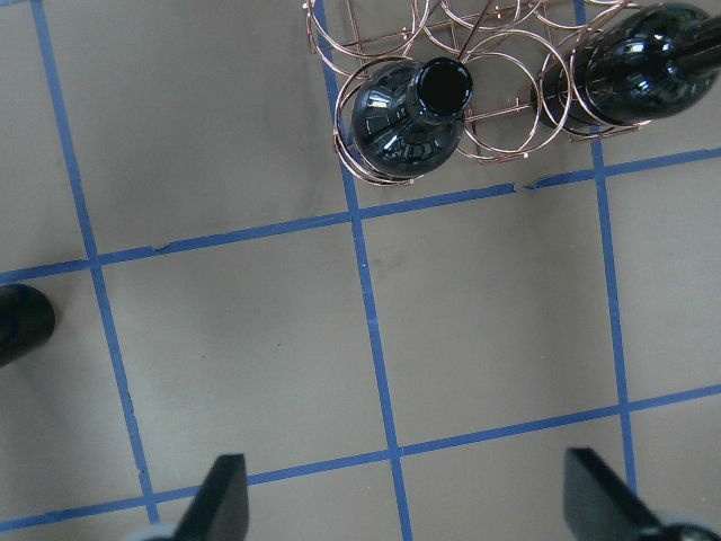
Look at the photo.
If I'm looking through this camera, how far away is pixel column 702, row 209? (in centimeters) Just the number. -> 50.8
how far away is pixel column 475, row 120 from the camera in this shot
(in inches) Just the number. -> 19.1
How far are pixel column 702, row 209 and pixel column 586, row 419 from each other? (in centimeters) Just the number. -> 23.8
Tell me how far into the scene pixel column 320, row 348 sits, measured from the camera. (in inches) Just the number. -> 19.8
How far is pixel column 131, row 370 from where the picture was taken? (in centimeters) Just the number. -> 49.5
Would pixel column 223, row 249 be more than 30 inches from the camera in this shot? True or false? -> false
